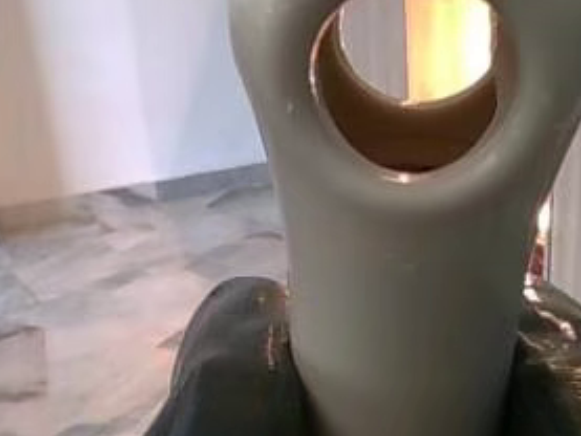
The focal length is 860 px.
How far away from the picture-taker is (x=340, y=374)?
0.071 m

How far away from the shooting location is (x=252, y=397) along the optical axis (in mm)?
69

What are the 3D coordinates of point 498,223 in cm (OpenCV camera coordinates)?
(1.6, 0.0, 6.4)

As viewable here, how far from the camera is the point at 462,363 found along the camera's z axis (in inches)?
2.72

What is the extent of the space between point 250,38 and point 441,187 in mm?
18

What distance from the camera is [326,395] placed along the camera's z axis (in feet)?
0.239

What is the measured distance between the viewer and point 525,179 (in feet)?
0.208

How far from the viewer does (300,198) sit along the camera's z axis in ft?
0.219

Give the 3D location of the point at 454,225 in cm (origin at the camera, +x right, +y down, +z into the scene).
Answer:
(1.2, 0.1, 6.3)

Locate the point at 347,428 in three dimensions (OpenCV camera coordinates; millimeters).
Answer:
(5, 18, 73)

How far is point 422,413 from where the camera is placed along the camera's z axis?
0.071 metres

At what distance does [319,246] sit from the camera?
67mm

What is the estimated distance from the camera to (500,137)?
2.48 inches
